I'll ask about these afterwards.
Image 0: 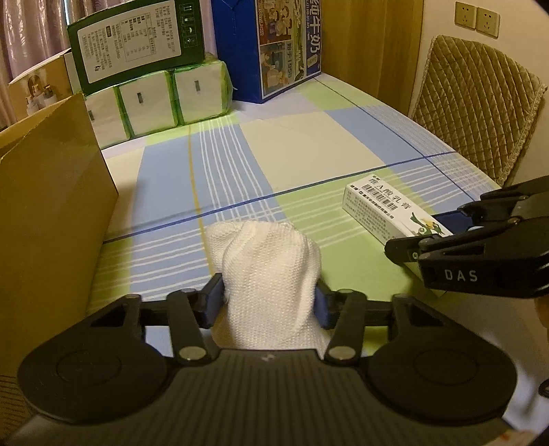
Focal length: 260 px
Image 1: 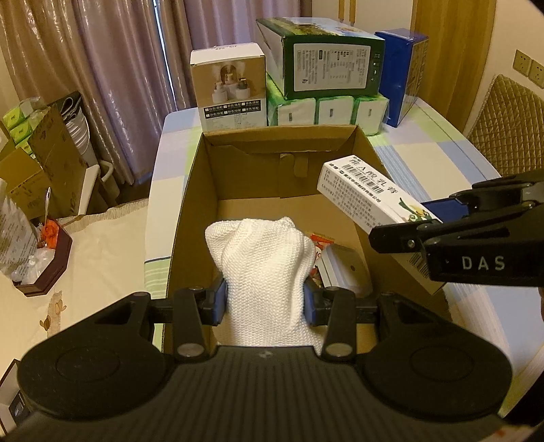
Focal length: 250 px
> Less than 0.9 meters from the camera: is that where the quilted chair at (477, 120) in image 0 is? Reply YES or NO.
YES.
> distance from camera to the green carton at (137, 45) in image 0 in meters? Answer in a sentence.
The green carton at (137, 45) in image 0 lies at roughly 0.272 meters from the camera.
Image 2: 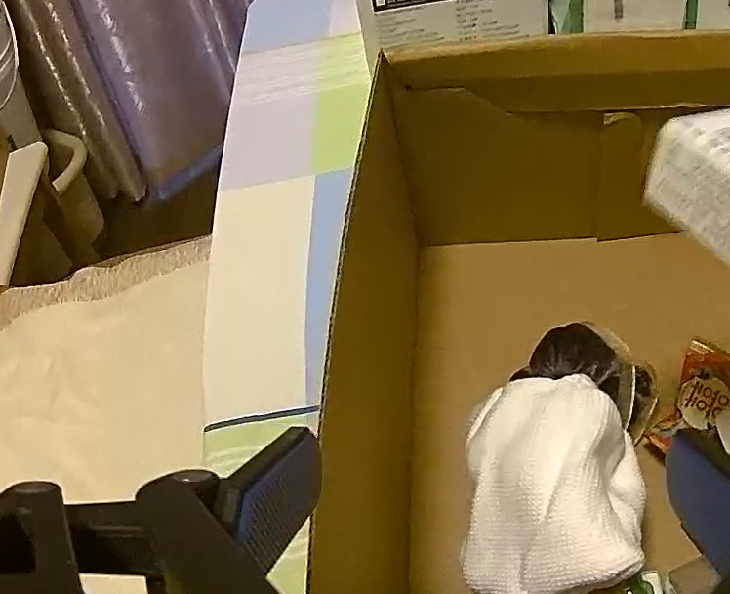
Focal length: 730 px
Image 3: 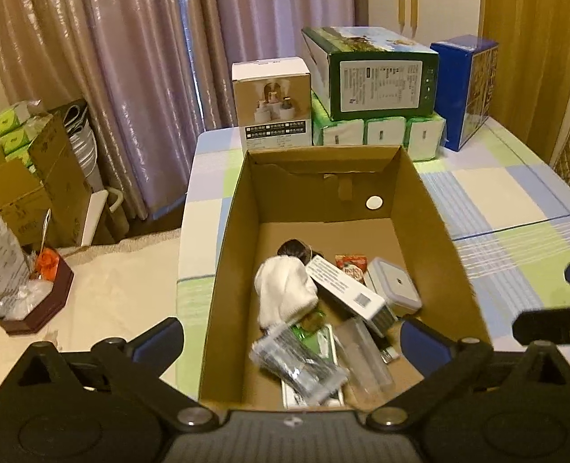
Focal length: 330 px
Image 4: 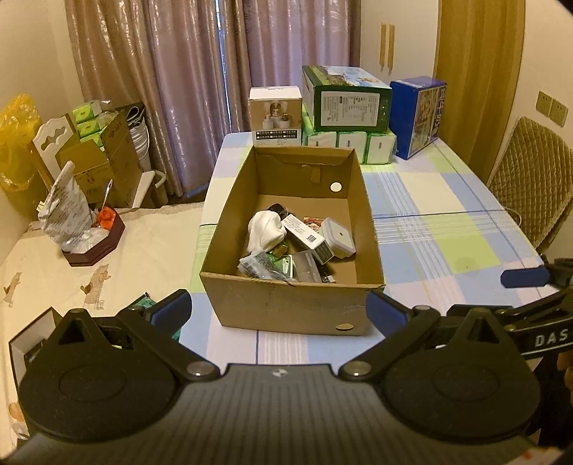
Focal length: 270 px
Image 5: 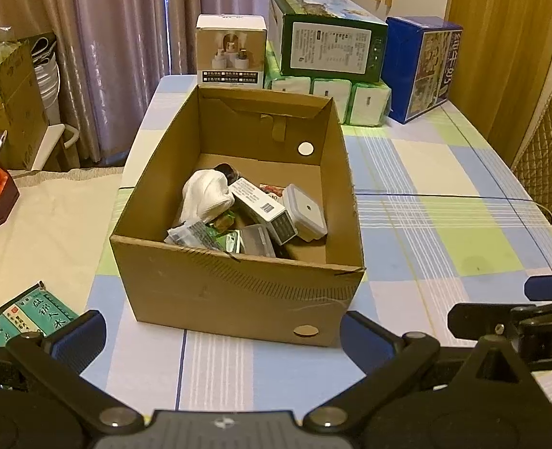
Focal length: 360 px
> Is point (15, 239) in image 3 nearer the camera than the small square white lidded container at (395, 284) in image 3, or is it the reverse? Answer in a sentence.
Comparing point (15, 239) in image 3 with the small square white lidded container at (395, 284) in image 3, the nearer to the camera is the small square white lidded container at (395, 284) in image 3.
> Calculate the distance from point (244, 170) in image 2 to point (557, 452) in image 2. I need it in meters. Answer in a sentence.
In the real scene, point (244, 170) in image 2 and point (557, 452) in image 2 are separated by 0.322 meters, point to point.
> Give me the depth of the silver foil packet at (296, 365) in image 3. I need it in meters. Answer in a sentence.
The z-distance from the camera to the silver foil packet at (296, 365) in image 3 is 0.286 meters.
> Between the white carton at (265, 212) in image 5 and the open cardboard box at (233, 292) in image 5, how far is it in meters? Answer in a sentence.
The open cardboard box at (233, 292) in image 5 and the white carton at (265, 212) in image 5 sit about 0.124 meters from each other.
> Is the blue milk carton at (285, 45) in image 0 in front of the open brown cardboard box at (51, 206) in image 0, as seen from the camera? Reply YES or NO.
NO.
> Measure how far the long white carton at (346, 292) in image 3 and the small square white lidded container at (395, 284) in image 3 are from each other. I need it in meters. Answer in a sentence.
The distance separating the long white carton at (346, 292) in image 3 and the small square white lidded container at (395, 284) in image 3 is roughly 0.063 meters.
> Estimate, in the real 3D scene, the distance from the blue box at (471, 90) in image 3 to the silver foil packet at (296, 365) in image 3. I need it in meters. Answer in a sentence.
Measured in 3D, the distance from the blue box at (471, 90) in image 3 to the silver foil packet at (296, 365) in image 3 is 0.630 meters.
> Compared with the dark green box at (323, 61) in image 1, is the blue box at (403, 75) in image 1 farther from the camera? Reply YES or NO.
YES.
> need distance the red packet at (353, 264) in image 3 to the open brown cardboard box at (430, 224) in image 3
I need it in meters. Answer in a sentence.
Going straight from the red packet at (353, 264) in image 3 to the open brown cardboard box at (430, 224) in image 3 covers 0.122 meters.
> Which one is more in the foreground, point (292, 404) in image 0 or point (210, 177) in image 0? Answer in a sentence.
Of point (292, 404) in image 0 and point (210, 177) in image 0, nearest the camera position is point (292, 404) in image 0.
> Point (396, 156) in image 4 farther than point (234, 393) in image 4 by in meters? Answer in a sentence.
Point (396, 156) in image 4 is farther from the camera than point (234, 393) in image 4 by 0.698 meters.
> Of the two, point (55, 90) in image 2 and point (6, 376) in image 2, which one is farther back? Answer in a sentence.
When point (55, 90) in image 2 and point (6, 376) in image 2 are compared by camera distance, the farther is point (55, 90) in image 2.
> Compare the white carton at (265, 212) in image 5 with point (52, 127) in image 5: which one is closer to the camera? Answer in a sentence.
Between the white carton at (265, 212) in image 5 and point (52, 127) in image 5, the one more in the foreground is the white carton at (265, 212) in image 5.
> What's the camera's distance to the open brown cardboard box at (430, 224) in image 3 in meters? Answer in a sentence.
Measured from the camera, the open brown cardboard box at (430, 224) in image 3 is 0.335 meters away.
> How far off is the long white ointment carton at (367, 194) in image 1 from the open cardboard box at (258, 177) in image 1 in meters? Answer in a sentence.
The vector from the open cardboard box at (258, 177) in image 1 to the long white ointment carton at (367, 194) in image 1 has a length of 0.226 meters.
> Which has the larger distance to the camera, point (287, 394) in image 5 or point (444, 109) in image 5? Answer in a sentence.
Between point (287, 394) in image 5 and point (444, 109) in image 5, the one lying at greater depth is point (444, 109) in image 5.
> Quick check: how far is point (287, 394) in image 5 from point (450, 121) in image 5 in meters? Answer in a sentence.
The direct distance between point (287, 394) in image 5 and point (450, 121) in image 5 works out to 0.787 meters.
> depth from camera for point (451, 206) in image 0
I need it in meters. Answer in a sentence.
Along the camera's viewing axis, point (451, 206) in image 0 is 0.232 meters out.
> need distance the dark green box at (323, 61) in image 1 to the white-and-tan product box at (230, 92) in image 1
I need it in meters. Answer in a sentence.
Going straight from the dark green box at (323, 61) in image 1 to the white-and-tan product box at (230, 92) in image 1 covers 0.180 meters.
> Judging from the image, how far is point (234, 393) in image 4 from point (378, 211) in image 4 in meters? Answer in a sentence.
distance from point (234, 393) in image 4 to point (378, 211) in image 4 is roughly 0.575 meters
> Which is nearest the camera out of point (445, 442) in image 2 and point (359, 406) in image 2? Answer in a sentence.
Out of point (445, 442) in image 2 and point (359, 406) in image 2, closest to the camera is point (359, 406) in image 2.
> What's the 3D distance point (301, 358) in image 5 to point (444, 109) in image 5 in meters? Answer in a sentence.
A string stretched from point (301, 358) in image 5 to point (444, 109) in image 5 would measure 0.812 meters.
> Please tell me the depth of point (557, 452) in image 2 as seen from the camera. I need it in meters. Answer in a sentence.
From the lens, point (557, 452) in image 2 is about 0.239 meters away.
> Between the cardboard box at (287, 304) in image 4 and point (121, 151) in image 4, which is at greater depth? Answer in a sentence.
Of the two, the cardboard box at (287, 304) in image 4 and point (121, 151) in image 4, the farther is point (121, 151) in image 4.
